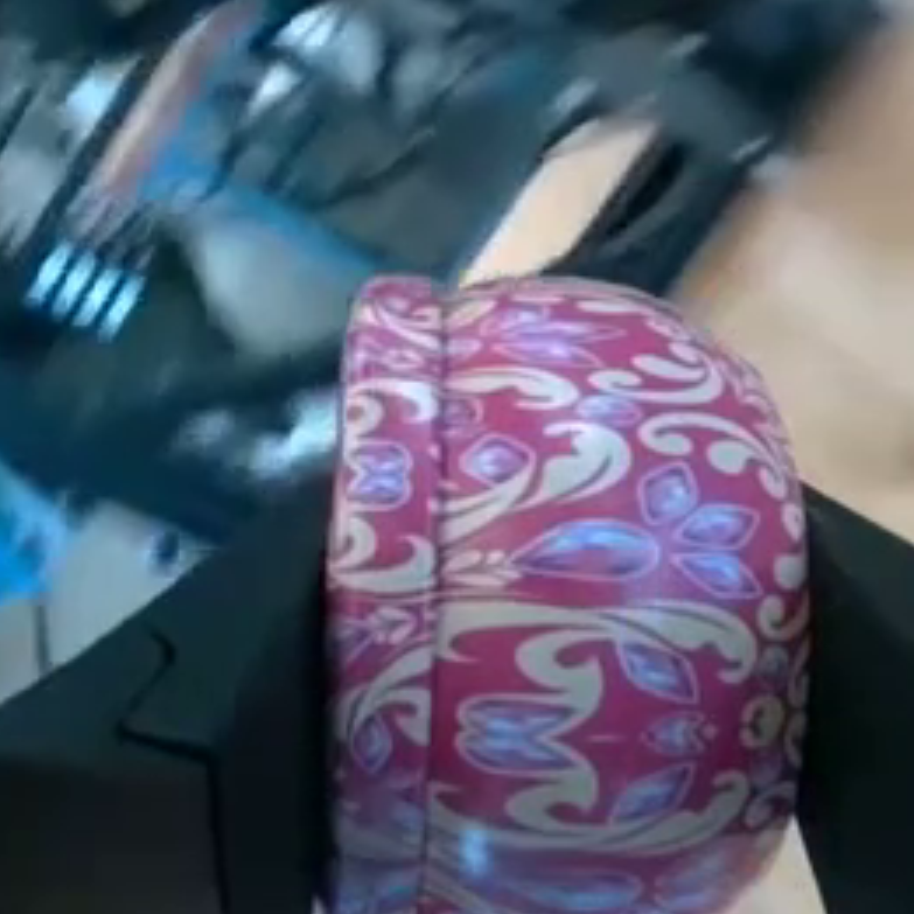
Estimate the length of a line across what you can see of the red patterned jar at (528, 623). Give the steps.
Physical size ≈ 3.7 cm
Edges: (330, 623), (807, 623)
Size in pixels = 807 - 330 = 477 px
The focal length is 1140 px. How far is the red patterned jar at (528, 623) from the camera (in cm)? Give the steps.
Distance from the camera = focal length · physical size / size in pixels = 1140 · 3.7 / 477 = 8.8 cm
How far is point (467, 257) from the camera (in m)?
2.078
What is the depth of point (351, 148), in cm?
273.3
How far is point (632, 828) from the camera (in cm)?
8.3
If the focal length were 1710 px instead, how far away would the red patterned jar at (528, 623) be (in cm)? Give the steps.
Distance from the camera = focal length · physical size / size in pixels = 1710 · 3.7 / 477 = 13.3 cm
